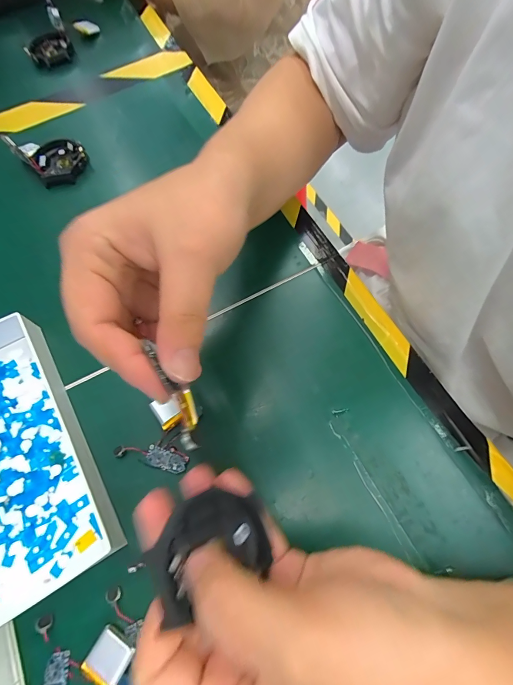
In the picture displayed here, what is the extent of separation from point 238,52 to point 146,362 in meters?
0.562

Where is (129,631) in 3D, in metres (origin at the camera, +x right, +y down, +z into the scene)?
(-0.071, 0.162, 0.189)

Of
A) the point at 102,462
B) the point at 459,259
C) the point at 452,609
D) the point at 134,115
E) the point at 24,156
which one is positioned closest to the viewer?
the point at 452,609

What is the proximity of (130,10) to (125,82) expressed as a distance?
153 mm

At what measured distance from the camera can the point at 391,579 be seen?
0.445ft

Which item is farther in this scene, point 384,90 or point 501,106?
point 384,90

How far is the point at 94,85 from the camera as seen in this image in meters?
0.378

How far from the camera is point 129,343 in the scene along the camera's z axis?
13.5 cm

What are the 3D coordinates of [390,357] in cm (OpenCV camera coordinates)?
(9.6, 1.1, 24.2)

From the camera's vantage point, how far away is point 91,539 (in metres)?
0.206

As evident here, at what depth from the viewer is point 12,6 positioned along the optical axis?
1.432 ft

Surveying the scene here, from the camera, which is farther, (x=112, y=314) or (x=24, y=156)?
(x=24, y=156)

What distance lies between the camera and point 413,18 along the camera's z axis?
0.577ft

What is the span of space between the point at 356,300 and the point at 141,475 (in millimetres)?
197

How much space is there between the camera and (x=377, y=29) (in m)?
0.195

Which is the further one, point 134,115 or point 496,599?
point 134,115

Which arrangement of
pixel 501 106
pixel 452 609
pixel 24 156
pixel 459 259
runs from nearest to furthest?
pixel 452 609, pixel 501 106, pixel 459 259, pixel 24 156

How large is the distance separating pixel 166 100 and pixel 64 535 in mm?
416

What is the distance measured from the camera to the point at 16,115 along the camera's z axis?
0.360 m

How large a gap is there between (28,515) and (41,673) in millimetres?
81

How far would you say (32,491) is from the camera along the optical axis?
216 millimetres

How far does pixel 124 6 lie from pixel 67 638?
66.0 centimetres

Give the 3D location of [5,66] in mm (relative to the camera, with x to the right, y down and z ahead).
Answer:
(-353, -388, 475)
